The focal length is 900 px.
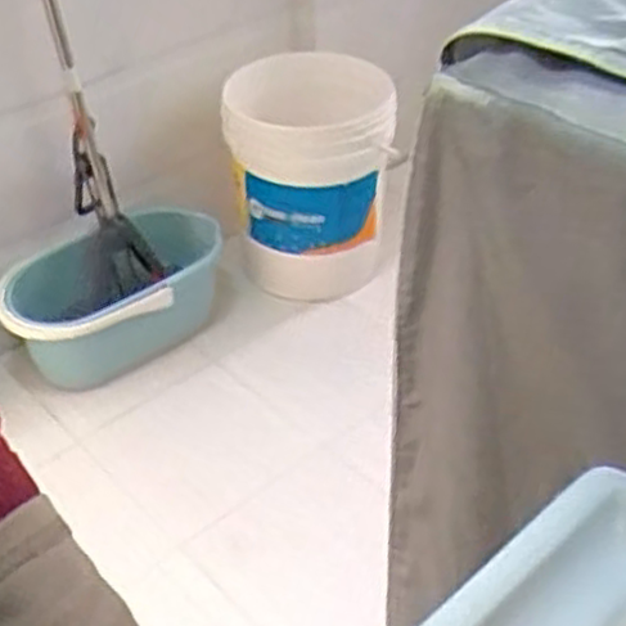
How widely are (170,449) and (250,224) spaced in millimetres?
466

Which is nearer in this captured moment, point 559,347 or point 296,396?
point 559,347

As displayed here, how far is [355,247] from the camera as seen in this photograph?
177.9 cm

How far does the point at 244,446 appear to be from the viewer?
1560 mm

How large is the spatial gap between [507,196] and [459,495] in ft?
0.829

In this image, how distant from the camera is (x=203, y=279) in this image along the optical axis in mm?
1721

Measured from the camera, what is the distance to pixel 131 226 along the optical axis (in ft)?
5.541

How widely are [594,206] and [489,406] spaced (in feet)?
0.580

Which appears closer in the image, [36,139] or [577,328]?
[577,328]

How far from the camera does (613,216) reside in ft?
1.490

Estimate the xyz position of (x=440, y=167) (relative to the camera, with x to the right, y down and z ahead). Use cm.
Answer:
(7.3, -8.4, 52.3)

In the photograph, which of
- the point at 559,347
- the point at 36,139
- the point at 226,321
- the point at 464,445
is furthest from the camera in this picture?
the point at 226,321

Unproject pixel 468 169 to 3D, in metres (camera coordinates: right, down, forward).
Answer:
(0.087, -0.081, 0.508)

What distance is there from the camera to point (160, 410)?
165.1cm

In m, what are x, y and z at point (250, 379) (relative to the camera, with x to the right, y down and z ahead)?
(-0.116, 0.122, 1.653)

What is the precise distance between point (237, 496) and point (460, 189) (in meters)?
1.045

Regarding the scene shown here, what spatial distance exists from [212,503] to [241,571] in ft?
0.499

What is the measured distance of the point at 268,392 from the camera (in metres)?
1.620

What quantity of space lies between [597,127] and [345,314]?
4.432 ft

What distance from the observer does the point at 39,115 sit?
4.894 ft

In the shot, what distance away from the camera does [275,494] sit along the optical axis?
1.474 metres

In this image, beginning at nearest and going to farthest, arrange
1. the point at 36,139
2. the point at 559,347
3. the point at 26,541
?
1. the point at 26,541
2. the point at 559,347
3. the point at 36,139

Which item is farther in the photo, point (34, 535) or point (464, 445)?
point (464, 445)
